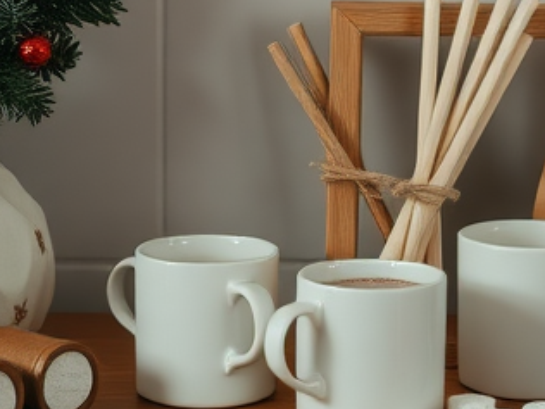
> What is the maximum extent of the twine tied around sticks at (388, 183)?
The estimated length of the twine tied around sticks at (388, 183) is 9 cm.
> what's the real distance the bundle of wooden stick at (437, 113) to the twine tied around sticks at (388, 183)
From the bundle of wooden stick at (437, 113) to the twine tied around sticks at (388, 183) it is 5 cm.
